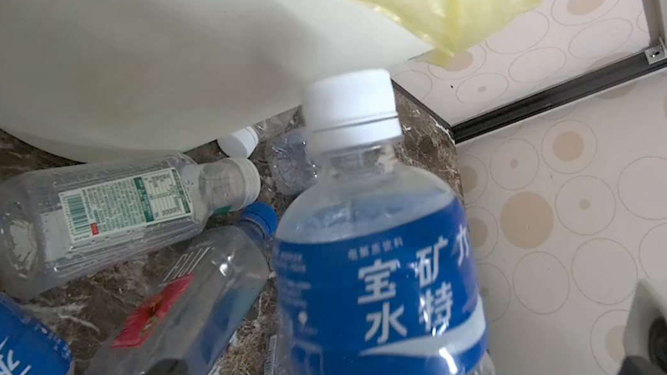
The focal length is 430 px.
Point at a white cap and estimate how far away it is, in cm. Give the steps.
Pixel: (350, 101)
Edge pixels: (304, 117), (394, 102)
Size in the image = √((394 − 304)² + (117 − 102)²) = 91 px
True size ≈ 2.8 cm
Depth = focal length × true size ÷ size in the image = 430 × 2.8 ÷ 91 = 13.2 cm
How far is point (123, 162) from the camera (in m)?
0.260
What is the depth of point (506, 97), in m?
0.884
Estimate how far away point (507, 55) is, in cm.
76.1
